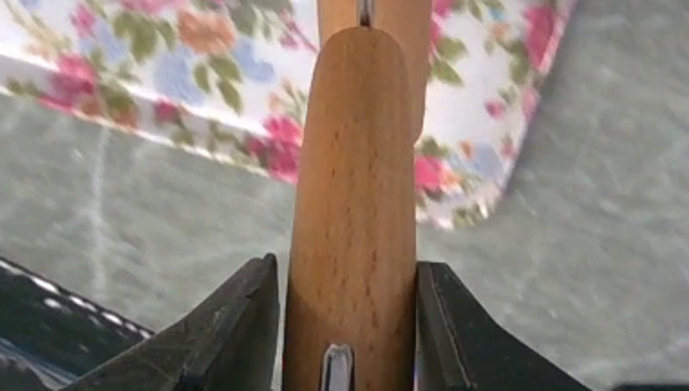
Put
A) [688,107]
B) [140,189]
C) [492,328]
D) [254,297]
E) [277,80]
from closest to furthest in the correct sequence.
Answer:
1. [492,328]
2. [254,297]
3. [688,107]
4. [277,80]
5. [140,189]

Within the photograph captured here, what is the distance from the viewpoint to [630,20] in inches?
11.32

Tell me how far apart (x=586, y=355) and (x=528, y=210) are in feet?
0.281

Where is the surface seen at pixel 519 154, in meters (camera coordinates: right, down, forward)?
(0.074, -0.017, 0.328)

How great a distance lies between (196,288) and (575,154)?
205 mm

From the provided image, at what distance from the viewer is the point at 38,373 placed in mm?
471

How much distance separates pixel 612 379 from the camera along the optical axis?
1.240ft

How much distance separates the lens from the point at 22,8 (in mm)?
345

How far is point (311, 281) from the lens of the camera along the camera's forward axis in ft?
0.438

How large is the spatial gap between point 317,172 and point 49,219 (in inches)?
11.92

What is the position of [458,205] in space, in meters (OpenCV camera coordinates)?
(0.049, 0.004, 0.334)

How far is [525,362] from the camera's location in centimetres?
9.2

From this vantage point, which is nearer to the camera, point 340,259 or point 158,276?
point 340,259

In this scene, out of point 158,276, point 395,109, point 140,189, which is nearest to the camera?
point 395,109

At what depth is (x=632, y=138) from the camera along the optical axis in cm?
31.2

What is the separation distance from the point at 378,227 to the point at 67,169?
11.41 inches

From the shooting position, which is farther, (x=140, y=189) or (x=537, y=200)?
(x=140, y=189)

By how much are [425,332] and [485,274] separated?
0.817ft

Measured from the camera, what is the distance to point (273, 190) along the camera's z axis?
1.206ft

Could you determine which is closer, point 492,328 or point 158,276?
point 492,328

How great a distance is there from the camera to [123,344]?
1.462ft

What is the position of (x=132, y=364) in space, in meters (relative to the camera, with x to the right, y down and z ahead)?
(-0.025, 0.020, 0.096)
